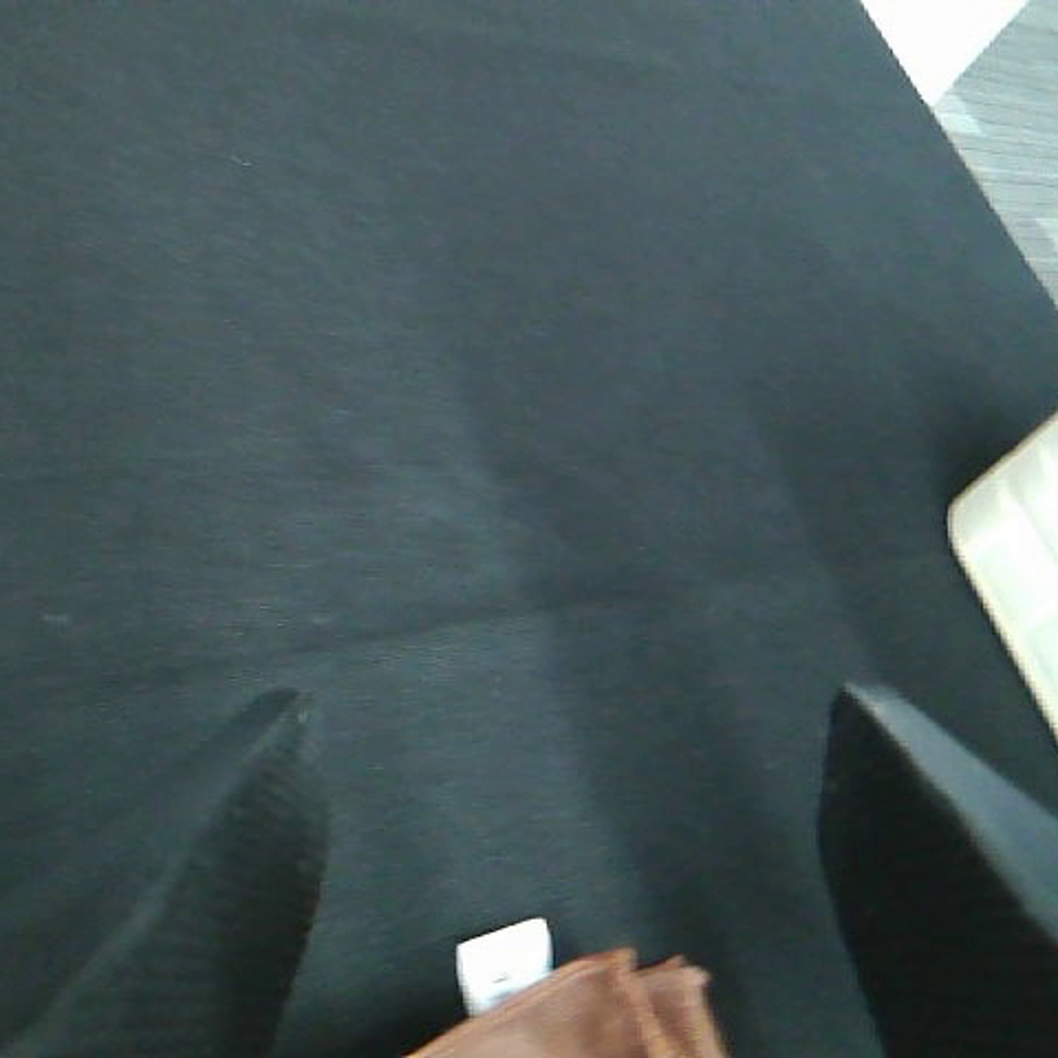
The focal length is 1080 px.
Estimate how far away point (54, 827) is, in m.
0.29
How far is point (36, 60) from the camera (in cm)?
42.0
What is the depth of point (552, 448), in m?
0.44
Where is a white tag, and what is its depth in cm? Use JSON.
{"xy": [505, 962], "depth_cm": 32.9}
